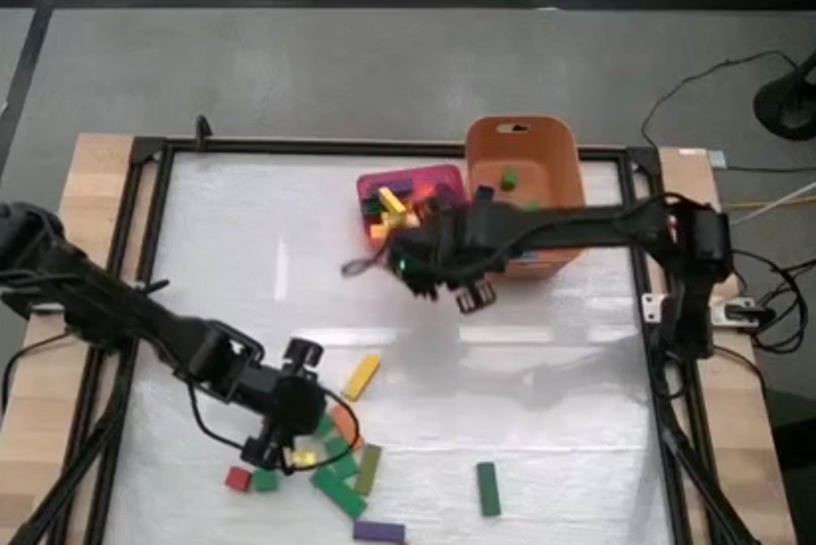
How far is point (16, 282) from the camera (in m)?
0.674
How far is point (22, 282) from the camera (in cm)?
67.5
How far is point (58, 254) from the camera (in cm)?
66.3
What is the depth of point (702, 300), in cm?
81.6
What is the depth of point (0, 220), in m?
0.681
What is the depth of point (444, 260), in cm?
76.6
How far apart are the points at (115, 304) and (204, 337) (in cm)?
10.5
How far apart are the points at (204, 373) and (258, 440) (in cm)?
16.7
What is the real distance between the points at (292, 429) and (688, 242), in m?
0.553
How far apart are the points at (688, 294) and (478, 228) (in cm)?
29.9
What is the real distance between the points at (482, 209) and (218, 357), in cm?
35.5
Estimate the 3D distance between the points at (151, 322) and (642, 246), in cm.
55.1
